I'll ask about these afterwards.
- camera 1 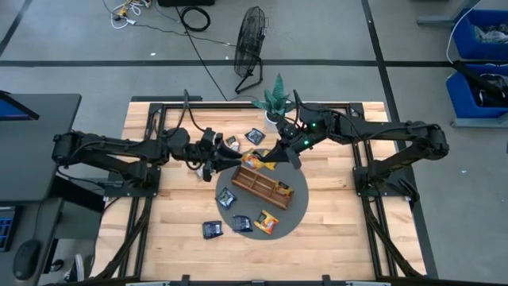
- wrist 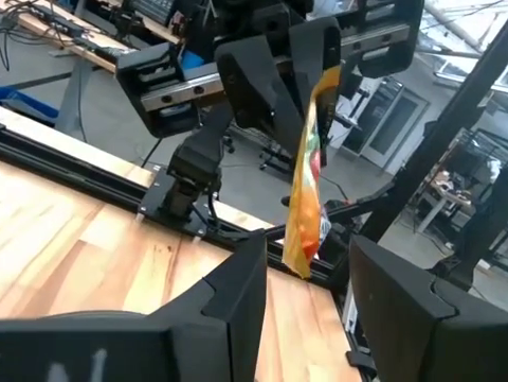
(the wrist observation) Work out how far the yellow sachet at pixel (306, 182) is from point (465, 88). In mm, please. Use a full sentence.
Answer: The actual distance between the yellow sachet at pixel (306, 182) and point (465, 88) is close to 589 mm.
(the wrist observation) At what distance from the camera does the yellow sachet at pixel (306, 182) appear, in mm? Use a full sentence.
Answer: As far as I can tell, the yellow sachet at pixel (306, 182) is 110 mm from the camera.
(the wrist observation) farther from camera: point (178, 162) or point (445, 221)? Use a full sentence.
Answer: Of the two, point (178, 162) and point (445, 221), the farther is point (445, 221).
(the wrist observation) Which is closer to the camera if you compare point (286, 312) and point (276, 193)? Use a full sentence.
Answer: Comparing how far point (286, 312) and point (276, 193) are from the camera, the nearer is point (286, 312).
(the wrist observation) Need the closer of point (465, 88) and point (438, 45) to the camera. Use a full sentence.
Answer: Of point (465, 88) and point (438, 45), the camera is closer to point (465, 88).
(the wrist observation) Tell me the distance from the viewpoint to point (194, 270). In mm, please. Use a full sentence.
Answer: As far as I can tell, point (194, 270) is 569 mm from the camera.
